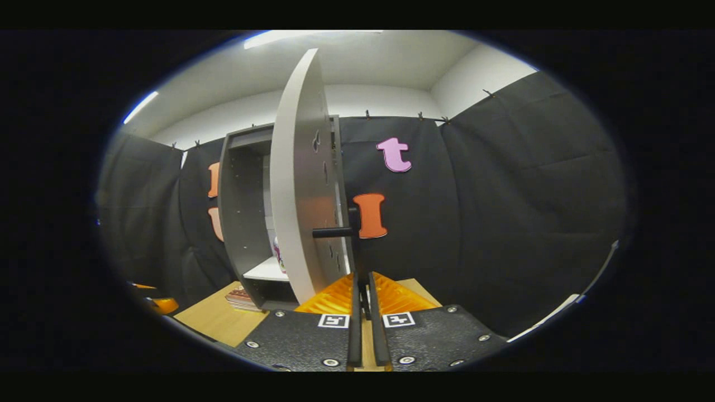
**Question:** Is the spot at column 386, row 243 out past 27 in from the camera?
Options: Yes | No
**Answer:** Yes

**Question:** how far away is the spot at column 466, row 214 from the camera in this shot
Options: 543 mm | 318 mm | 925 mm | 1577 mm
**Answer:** 925 mm

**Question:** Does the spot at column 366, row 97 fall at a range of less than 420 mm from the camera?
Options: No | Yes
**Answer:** No

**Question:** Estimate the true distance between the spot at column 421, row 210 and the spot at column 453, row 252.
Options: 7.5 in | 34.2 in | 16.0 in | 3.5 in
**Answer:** 16.0 in

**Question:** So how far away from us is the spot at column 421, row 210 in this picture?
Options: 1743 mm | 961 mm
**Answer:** 961 mm

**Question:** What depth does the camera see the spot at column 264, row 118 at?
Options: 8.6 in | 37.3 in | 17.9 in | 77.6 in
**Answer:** 37.3 in

